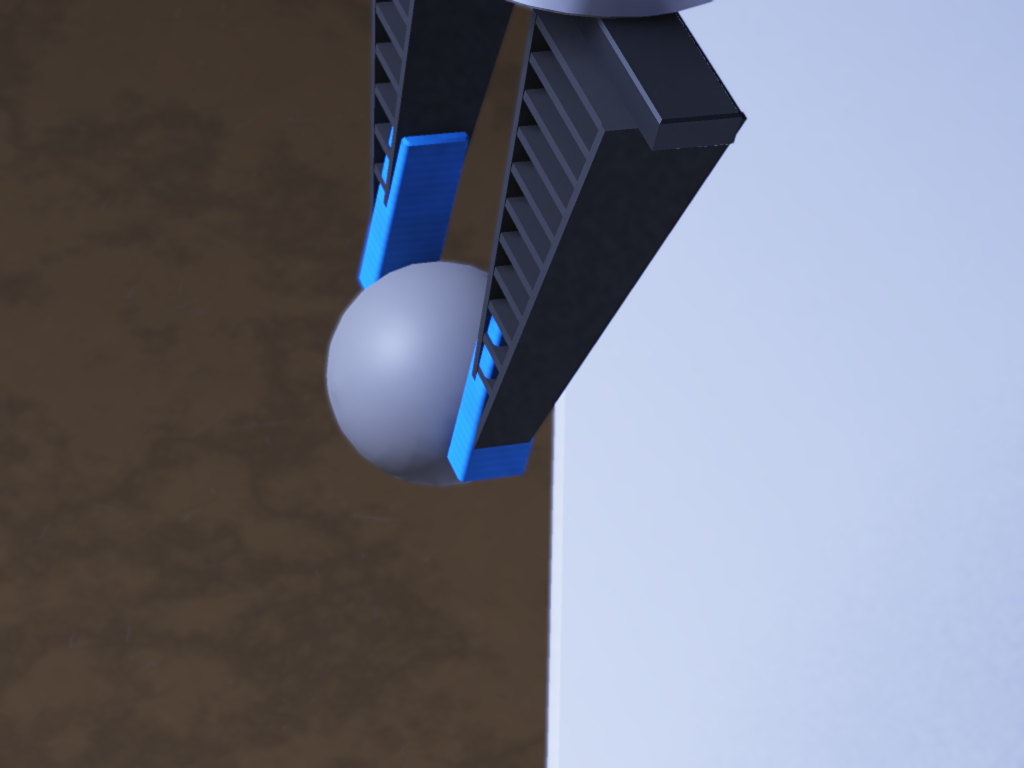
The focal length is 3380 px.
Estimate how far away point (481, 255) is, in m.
1.986
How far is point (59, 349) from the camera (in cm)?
191.5
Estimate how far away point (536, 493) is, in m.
1.833
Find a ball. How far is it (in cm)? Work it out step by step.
Location: (407, 367)
Opposite edges: (394, 476), (412, 264)
Apparent size = sqrt((412 - 394)**2 + (476 - 264)**2) = 213 px
Real size ~ 3.7 cm
Distance = focal length * real size / apparent size = 3380 * 3.7 / 213 = 58.7 cm
